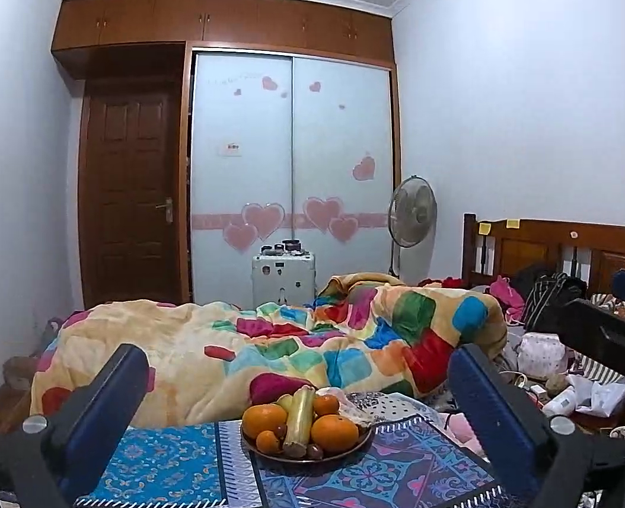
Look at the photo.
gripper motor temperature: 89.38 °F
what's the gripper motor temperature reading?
89.38 °F
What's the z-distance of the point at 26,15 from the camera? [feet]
approx. 4 ft
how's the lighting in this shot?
it's fairly even indoor light, a bit dim and cool on the walls.
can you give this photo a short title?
fruit plate in a cluttered bedroom
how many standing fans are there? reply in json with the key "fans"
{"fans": 1}
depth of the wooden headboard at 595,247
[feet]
approx. 4 ft
